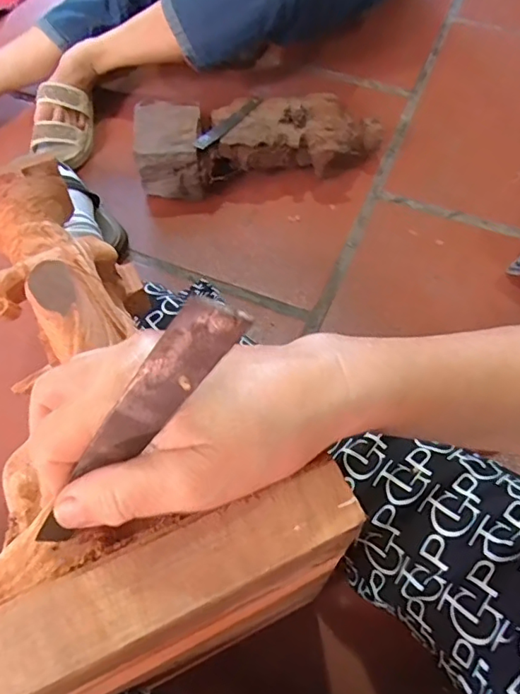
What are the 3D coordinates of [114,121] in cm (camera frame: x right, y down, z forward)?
(-26.1, -40.3, 96.1)

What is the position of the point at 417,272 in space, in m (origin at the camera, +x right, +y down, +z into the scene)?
(0.233, -0.110, 0.794)

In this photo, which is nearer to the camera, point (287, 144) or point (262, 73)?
point (287, 144)

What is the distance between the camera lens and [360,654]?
1.810 feet

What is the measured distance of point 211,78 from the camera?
1011mm

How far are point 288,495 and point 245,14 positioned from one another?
0.771m

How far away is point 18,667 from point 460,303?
0.707 m

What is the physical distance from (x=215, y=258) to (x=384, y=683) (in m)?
0.588

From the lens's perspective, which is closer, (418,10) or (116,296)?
(116,296)

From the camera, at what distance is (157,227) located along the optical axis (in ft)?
2.817

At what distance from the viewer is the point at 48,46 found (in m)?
0.934

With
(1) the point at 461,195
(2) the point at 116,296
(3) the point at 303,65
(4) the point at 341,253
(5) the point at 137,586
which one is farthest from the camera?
(3) the point at 303,65

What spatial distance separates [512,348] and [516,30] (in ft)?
3.538

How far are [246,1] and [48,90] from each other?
349 mm

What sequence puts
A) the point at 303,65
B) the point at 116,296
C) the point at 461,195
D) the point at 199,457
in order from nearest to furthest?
the point at 199,457 → the point at 116,296 → the point at 461,195 → the point at 303,65

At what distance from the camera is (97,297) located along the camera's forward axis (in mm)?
410

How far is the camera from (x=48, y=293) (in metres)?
0.392

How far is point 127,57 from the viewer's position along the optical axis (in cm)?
88.1

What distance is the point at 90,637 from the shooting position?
0.198 metres

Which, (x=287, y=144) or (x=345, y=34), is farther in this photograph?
(x=345, y=34)

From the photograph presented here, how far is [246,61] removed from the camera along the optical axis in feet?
3.335

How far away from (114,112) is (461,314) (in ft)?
2.353

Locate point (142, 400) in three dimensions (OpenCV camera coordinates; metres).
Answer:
(-0.039, 0.018, 0.181)
